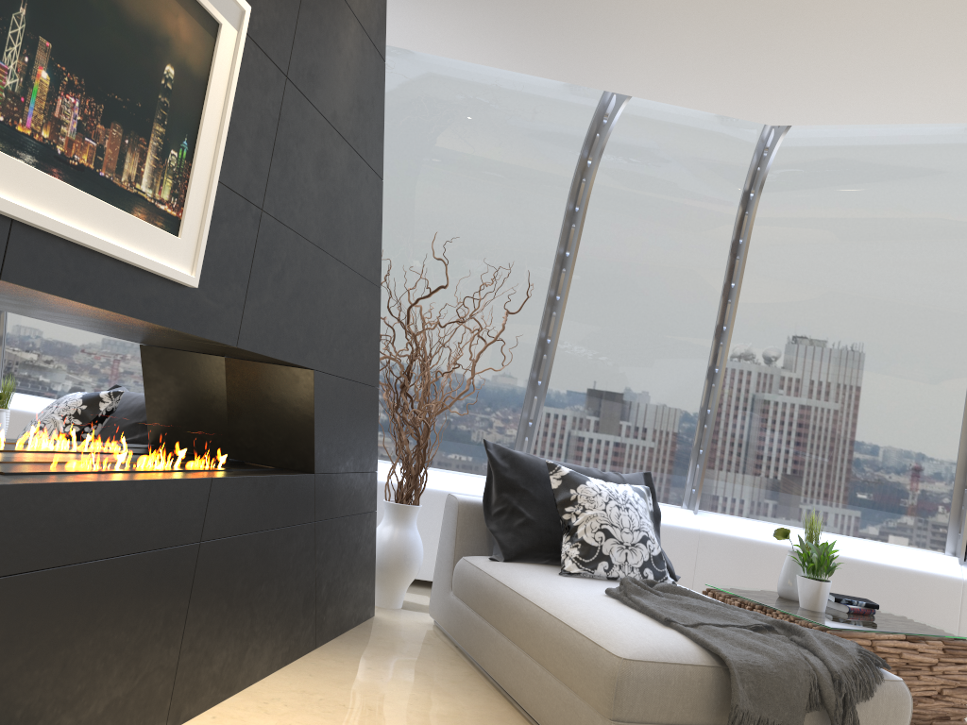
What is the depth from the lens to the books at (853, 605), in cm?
433.4
